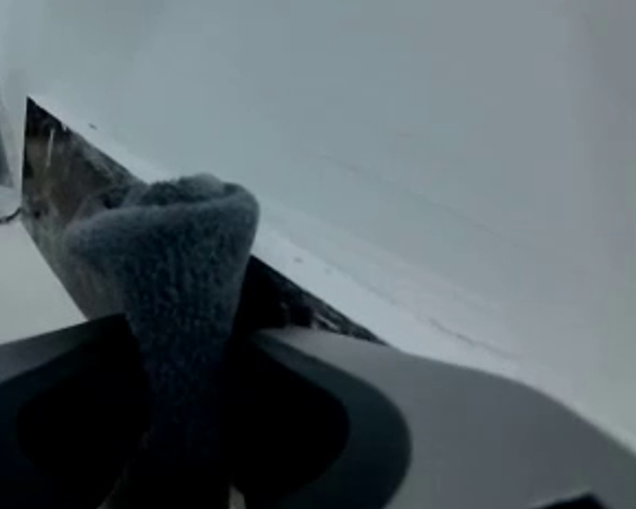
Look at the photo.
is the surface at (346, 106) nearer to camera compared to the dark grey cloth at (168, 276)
no
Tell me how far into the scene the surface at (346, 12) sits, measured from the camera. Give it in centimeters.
9.1 centimeters
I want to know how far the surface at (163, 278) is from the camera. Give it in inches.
3.0 inches
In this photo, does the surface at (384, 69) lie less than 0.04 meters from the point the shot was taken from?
no
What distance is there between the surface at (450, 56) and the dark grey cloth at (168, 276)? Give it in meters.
0.098 meters
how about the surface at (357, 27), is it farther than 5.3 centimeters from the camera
yes
